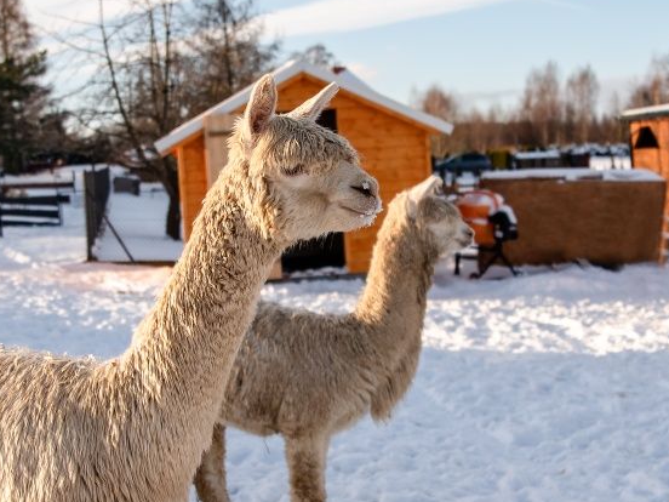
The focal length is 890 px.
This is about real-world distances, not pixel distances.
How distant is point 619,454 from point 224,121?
11056 mm

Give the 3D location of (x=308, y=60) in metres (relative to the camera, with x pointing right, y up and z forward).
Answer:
(-0.51, 3.72, 17.58)

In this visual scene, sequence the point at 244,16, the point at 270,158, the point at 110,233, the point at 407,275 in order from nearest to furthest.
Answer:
the point at 270,158 → the point at 407,275 → the point at 110,233 → the point at 244,16

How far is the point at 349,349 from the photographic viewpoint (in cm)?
538

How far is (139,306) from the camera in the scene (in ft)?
48.1

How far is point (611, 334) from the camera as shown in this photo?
467 inches

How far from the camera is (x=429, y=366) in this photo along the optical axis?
10.3m

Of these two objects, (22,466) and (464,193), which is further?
(464,193)

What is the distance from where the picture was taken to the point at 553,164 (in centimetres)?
5059

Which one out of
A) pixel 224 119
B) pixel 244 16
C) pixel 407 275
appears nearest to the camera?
pixel 407 275

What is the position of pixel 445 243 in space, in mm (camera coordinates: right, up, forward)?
(729, 47, 5835)

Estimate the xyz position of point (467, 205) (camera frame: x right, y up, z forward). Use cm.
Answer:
(254, 86, 1704)

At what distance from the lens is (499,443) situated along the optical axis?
7.49 m

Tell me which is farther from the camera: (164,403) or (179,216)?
(179,216)

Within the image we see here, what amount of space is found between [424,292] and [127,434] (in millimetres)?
3155

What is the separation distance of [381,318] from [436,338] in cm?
629

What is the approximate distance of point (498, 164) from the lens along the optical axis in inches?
2080

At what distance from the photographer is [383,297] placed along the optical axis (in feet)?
18.4

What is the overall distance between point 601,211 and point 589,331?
5.95 m

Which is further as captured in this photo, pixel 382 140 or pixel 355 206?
pixel 382 140

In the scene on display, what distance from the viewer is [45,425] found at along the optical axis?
2961 mm

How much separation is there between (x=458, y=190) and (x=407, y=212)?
13.9 m

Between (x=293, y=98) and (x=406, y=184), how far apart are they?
277 cm
